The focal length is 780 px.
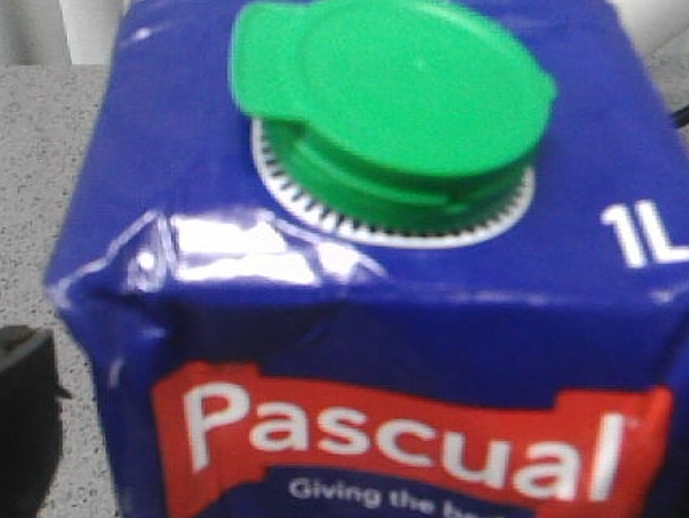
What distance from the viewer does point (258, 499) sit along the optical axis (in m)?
0.090

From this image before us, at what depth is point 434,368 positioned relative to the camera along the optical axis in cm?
7.7

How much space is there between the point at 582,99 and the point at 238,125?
1.54 inches

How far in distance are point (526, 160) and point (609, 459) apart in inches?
1.25

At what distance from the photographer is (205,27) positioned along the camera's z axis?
97 millimetres

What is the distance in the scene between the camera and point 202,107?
0.285 ft

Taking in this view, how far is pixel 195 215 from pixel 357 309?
0.019m

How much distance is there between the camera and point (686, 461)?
0.082 meters

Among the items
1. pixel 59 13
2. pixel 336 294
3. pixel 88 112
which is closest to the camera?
pixel 336 294

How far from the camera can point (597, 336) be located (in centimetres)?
7.4

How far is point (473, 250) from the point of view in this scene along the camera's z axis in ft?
0.246

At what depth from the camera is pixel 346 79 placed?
7.8 centimetres

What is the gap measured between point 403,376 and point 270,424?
16 mm

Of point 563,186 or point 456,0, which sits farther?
point 456,0

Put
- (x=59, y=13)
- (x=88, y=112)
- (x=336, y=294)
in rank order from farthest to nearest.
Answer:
(x=59, y=13) > (x=88, y=112) > (x=336, y=294)

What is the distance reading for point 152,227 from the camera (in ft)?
0.250

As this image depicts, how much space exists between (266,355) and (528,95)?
1.44 inches

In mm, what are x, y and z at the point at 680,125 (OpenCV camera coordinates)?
(149, -59, 347)

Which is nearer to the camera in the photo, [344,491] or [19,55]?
[344,491]

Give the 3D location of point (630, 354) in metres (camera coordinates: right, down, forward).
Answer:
(0.027, 0.009, 0.075)

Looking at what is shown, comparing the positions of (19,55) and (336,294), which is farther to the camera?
(19,55)

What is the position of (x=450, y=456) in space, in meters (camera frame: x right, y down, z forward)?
(0.011, 0.020, 0.084)

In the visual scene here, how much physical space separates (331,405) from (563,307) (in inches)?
0.99
